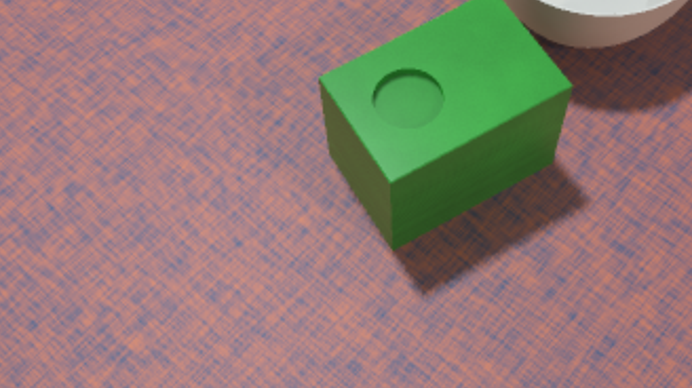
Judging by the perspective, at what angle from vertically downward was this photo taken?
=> ~27 degrees
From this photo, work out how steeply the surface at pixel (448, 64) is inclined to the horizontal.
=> ~0 degrees
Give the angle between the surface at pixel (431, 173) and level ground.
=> ~89 degrees
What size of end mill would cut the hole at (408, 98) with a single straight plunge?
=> ~1.0 inches
